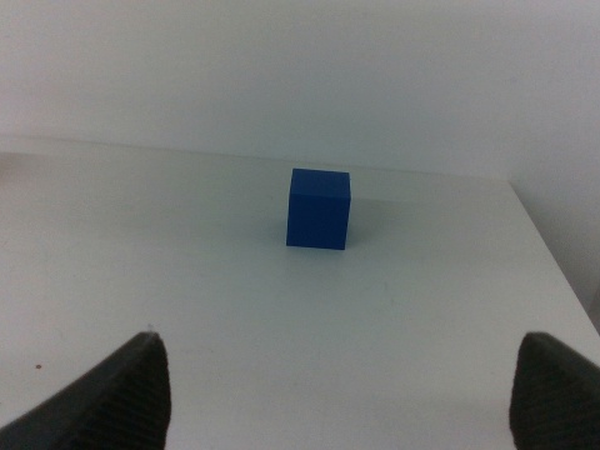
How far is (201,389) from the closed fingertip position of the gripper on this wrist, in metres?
0.239

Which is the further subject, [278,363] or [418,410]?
[278,363]

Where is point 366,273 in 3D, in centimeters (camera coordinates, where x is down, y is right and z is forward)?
(4.0, 5.5, 46.4)

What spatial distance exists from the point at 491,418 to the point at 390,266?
0.165 metres

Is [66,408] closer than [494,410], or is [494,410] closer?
[66,408]

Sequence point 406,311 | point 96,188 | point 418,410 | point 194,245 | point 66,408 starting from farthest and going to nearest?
point 96,188 → point 194,245 → point 406,311 → point 418,410 → point 66,408

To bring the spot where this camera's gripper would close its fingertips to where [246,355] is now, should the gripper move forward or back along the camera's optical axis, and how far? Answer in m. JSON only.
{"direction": "forward", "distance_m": 0.249}

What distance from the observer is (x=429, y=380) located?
0.361 meters

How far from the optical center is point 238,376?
350 millimetres

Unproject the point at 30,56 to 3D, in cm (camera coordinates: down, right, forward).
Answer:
(-17.7, -28.4, 60.0)

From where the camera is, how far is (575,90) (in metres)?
0.594

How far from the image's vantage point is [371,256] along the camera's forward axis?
0.486 meters

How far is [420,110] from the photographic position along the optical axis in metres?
0.611

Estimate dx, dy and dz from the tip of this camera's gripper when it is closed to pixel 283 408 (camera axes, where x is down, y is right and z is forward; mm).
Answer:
(75, -18, 212)

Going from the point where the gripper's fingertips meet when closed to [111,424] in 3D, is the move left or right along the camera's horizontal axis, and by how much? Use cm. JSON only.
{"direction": "left", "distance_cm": 3.7}

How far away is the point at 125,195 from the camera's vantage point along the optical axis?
548 millimetres

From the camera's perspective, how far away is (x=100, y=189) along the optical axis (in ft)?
1.819

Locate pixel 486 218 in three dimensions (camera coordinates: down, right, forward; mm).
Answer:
(-7, 189, 570)

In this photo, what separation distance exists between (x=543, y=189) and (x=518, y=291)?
9.29 inches

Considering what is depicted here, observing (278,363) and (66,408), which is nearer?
(66,408)

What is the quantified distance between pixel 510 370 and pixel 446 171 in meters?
0.314

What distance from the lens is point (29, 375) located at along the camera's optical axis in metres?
0.336

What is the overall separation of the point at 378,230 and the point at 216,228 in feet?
0.492

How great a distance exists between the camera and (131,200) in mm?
539

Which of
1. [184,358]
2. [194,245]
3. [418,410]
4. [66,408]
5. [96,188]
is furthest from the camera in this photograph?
[96,188]

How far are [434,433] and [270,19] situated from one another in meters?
0.423

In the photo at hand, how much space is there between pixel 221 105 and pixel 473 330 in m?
0.361
